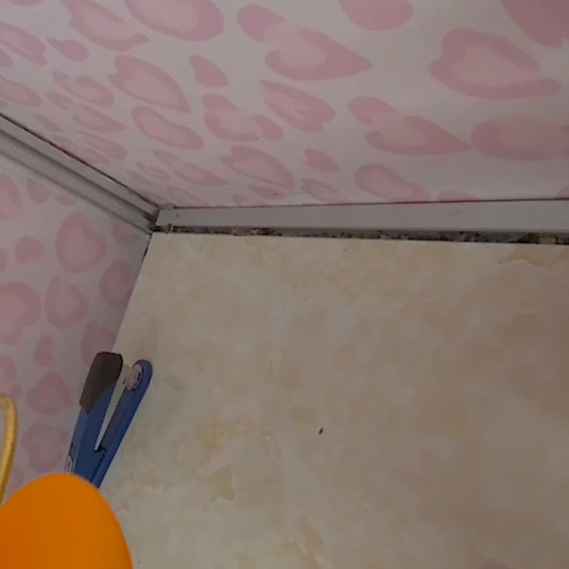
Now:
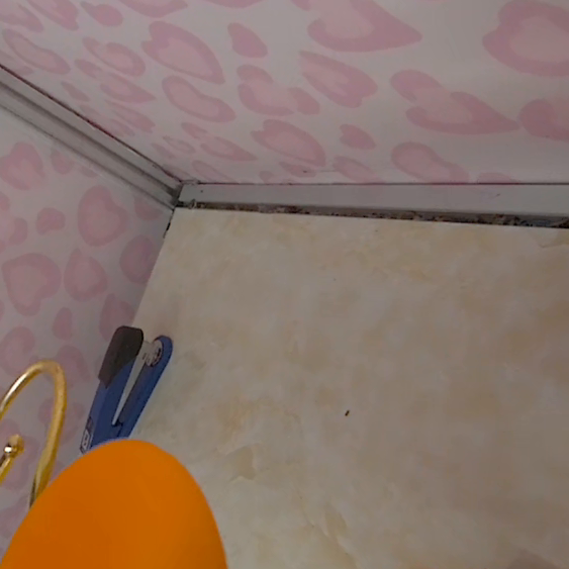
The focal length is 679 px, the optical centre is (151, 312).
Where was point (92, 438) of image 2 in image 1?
[64, 465]
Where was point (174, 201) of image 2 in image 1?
[151, 226]
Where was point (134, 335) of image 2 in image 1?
[114, 360]
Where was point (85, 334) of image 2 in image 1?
[67, 360]
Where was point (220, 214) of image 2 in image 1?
[196, 238]
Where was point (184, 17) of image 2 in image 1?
[147, 51]
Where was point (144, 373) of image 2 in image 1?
[124, 398]
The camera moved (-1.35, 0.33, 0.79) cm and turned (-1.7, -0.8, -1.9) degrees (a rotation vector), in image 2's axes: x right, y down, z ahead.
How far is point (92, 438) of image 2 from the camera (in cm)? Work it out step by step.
Same point in image 1: (64, 465)
Lens distortion: small, but non-square pixels can throw off triangulation
Depth by eye ≈ 73.4 cm
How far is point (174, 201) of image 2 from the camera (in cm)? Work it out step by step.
Same point in image 1: (151, 226)
Lens distortion: small, but non-square pixels can throw off triangulation
Depth by eye ≈ 88.5 cm
